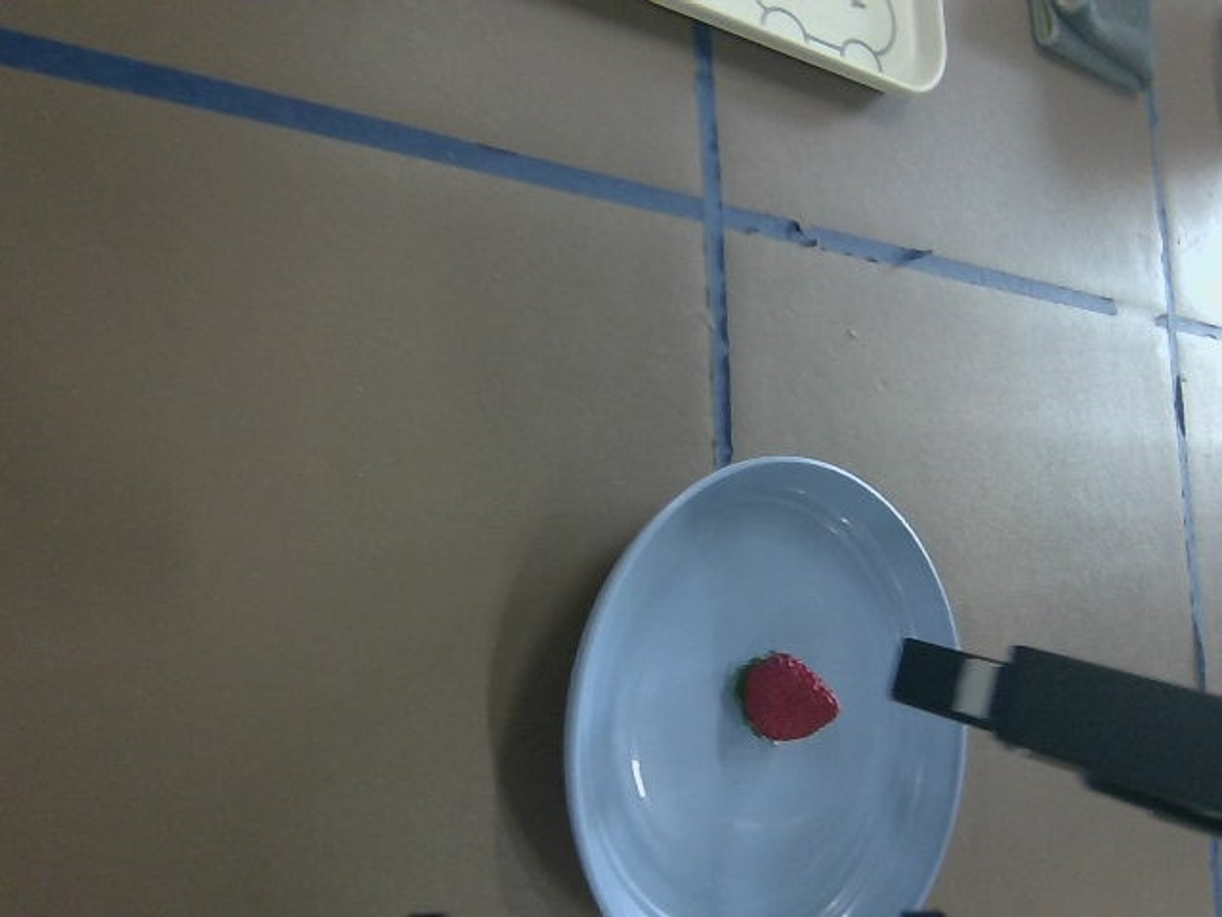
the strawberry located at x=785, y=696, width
About 3.1 centimeters
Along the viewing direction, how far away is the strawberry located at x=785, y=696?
About 33.6 centimeters
